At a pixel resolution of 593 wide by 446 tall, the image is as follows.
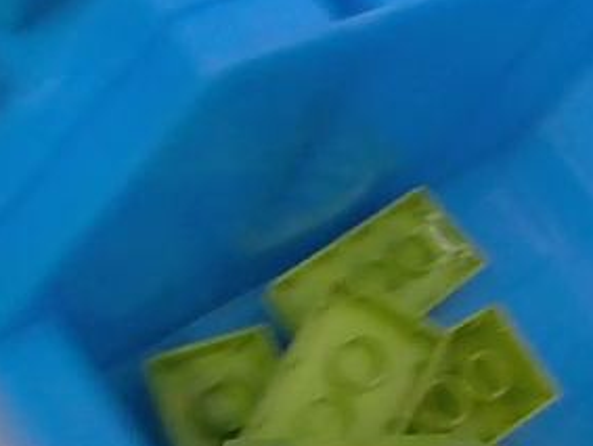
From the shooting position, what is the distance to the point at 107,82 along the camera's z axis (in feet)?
0.411

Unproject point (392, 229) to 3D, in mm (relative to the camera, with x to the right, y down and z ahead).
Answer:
(28, 2, 238)

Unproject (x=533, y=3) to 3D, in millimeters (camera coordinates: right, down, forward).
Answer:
(52, -48, 182)

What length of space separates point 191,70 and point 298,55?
1.8cm

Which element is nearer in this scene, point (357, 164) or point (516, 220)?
point (357, 164)

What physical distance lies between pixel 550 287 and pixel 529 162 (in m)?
0.051

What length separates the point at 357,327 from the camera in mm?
196

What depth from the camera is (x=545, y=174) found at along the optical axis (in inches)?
11.64

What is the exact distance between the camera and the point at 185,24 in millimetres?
121

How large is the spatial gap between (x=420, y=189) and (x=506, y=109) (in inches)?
1.37

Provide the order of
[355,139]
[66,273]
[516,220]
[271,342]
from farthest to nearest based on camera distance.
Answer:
1. [516,220]
2. [271,342]
3. [355,139]
4. [66,273]

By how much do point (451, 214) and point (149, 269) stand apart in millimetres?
135

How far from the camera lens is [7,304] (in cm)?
13.9

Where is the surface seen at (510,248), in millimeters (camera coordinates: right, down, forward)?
(72, 8, 273)

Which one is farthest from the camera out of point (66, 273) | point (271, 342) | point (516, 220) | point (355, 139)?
point (516, 220)

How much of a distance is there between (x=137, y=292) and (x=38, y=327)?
0.086ft

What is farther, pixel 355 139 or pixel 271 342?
pixel 271 342

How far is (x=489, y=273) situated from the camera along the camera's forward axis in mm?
264

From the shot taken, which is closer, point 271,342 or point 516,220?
point 271,342

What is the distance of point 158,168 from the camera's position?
5.08 inches

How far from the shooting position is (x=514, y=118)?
266 mm

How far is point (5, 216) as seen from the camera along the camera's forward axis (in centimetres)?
13.7

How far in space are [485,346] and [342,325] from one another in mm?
45
